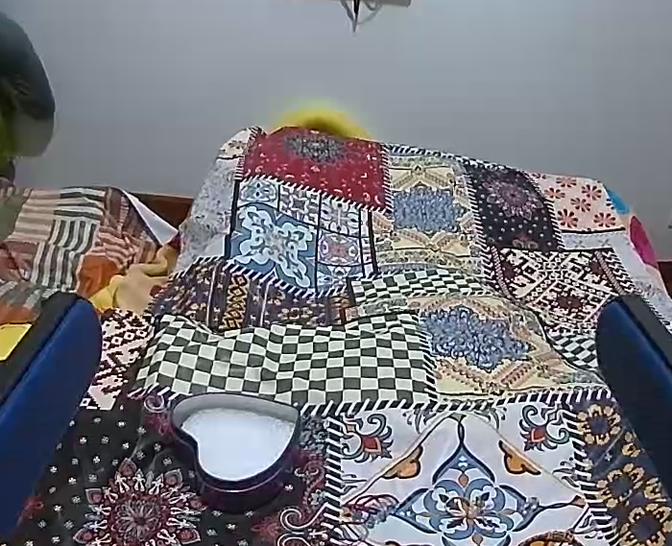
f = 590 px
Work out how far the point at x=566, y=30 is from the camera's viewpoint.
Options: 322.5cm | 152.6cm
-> 152.6cm
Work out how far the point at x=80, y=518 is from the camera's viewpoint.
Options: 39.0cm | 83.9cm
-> 39.0cm
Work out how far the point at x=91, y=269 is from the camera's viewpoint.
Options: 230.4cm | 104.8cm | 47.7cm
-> 104.8cm
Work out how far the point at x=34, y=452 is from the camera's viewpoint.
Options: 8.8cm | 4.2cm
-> 8.8cm
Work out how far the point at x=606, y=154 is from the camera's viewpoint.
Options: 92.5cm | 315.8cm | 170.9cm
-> 170.9cm
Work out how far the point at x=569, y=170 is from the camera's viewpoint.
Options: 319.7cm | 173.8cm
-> 173.8cm
